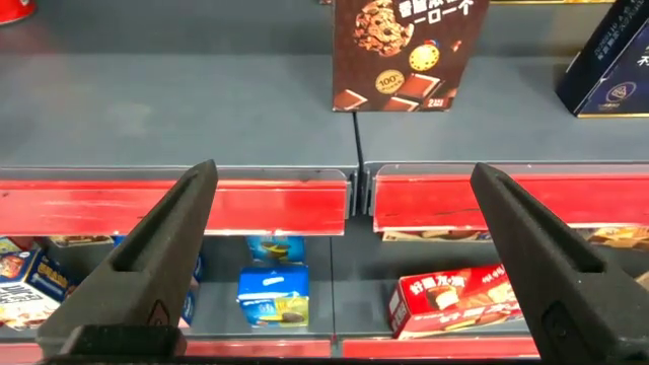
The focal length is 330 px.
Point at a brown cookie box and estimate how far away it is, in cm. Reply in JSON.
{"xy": [406, 52], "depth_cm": 20.9}
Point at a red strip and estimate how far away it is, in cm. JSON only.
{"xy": [264, 203], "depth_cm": 21.4}
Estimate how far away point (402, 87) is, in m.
0.23
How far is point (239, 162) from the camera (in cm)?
21.6
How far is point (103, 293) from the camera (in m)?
0.07
